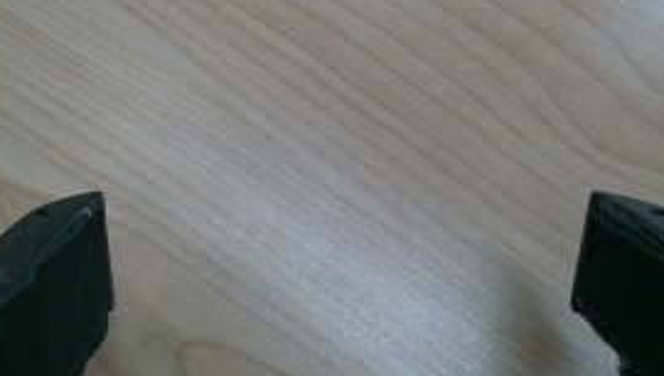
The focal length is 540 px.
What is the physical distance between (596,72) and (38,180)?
13.9 cm

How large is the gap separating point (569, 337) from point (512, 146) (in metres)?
0.045

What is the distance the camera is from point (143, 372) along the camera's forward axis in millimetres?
102

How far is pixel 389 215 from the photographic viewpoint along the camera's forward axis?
12.0cm

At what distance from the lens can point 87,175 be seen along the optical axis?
0.119 metres

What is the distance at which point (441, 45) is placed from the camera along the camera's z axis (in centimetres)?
14.2

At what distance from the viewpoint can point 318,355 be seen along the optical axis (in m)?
0.105

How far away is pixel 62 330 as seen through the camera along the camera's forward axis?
7.2 centimetres

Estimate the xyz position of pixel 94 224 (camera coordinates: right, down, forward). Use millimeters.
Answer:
(-38, 6, 82)

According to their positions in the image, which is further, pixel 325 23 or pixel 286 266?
pixel 325 23

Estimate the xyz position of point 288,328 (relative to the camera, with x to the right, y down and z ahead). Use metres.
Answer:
(-0.009, 0.028, 0.107)

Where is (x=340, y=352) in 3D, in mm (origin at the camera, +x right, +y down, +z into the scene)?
(1, 32, 106)

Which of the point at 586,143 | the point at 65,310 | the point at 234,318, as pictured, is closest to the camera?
the point at 65,310

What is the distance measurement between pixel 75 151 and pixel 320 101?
2.36 inches

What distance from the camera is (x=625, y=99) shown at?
13.7 cm

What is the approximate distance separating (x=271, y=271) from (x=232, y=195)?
0.78 inches

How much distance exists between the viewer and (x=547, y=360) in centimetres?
10.8

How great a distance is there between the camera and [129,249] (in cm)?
11.2

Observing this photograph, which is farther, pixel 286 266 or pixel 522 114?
pixel 522 114

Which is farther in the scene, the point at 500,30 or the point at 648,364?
the point at 500,30

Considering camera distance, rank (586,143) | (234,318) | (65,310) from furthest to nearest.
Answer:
(586,143), (234,318), (65,310)

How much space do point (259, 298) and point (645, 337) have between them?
6.7 centimetres

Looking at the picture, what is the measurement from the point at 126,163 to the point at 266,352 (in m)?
0.054
